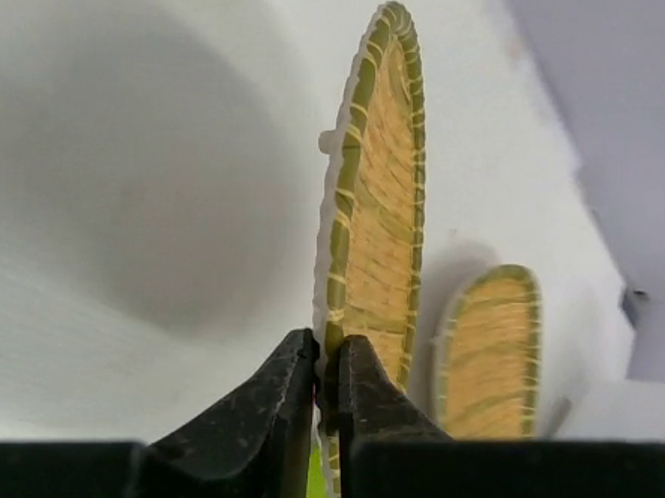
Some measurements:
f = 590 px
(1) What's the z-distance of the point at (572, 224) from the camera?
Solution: Approx. 66.0 cm
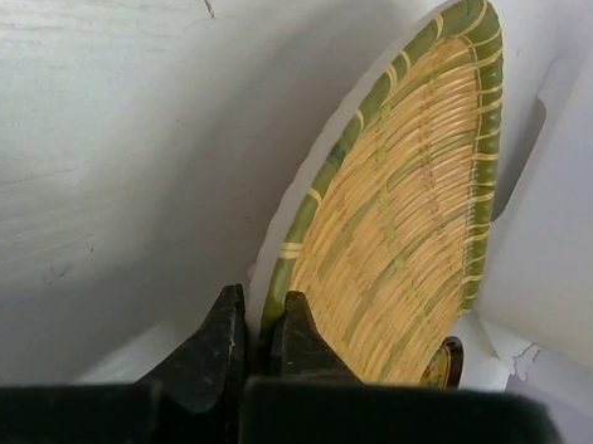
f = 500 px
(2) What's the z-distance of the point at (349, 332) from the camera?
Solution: Approx. 21.7 cm
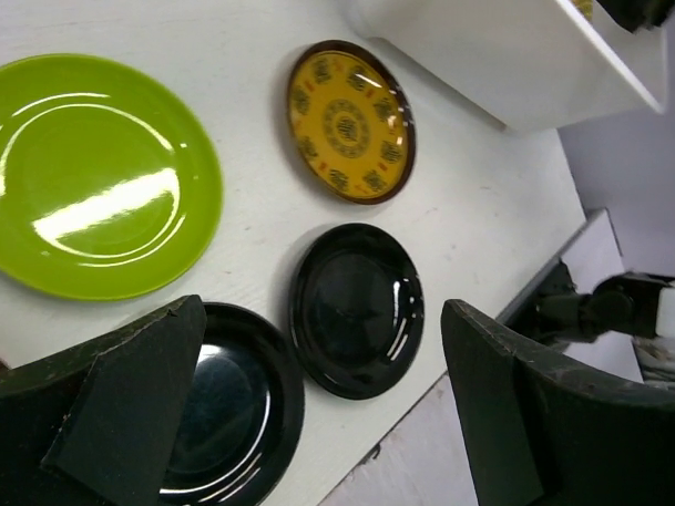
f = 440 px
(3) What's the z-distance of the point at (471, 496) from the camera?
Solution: Approx. 46.2 cm
